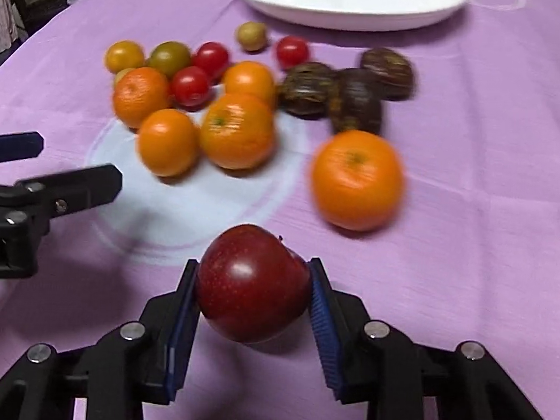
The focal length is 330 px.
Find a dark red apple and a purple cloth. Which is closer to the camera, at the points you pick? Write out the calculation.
Dark red apple: at (253, 282), depth ≈ 9.4 cm
Purple cloth: at (528, 210), depth ≈ 13.2 cm
Depths: 9.4 < 13.2
Answer: dark red apple
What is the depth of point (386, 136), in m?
0.184
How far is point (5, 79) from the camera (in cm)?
37.1
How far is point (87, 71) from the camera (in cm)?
31.1
